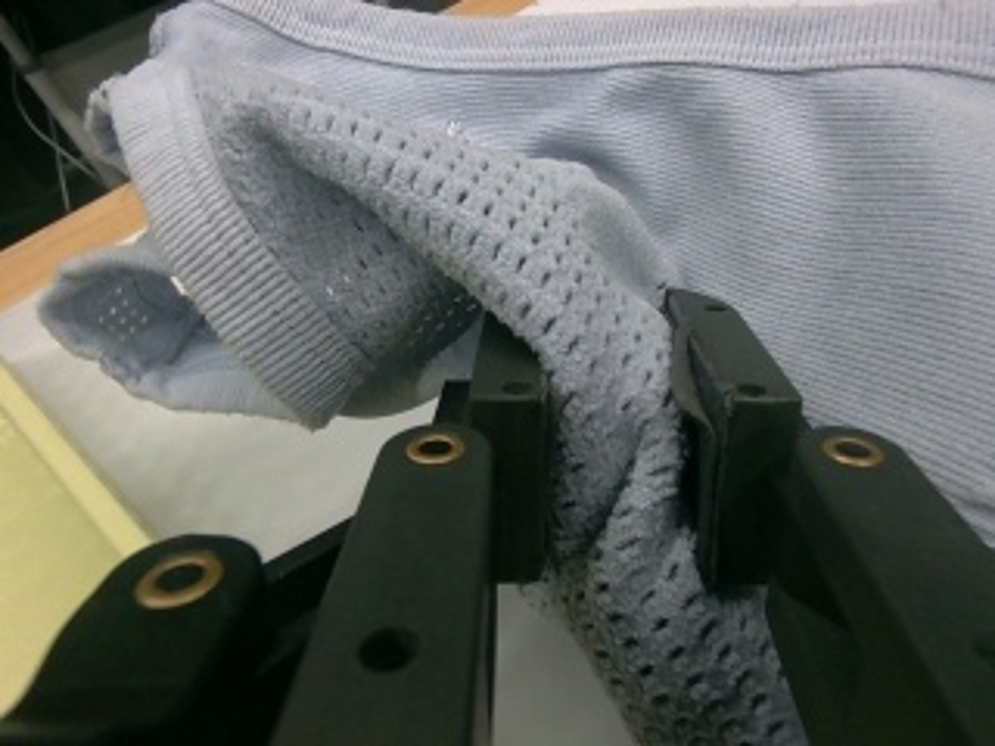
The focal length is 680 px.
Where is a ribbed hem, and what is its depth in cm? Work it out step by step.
Pixel: (278, 334)
Endpoints: (124, 84), (331, 413)
Span in pixels = √((331 - 124)² + (413 - 84)²) = 389 px
Physical span ≈ 6.1 cm
Depth = focal length · physical span / span in pixels = 680 · 6.1 / 389 = 10.7 cm
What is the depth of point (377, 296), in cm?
11.2
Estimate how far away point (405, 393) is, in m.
0.142
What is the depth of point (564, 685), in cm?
17.6
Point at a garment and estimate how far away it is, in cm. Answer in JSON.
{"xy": [862, 169], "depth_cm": 13.0}
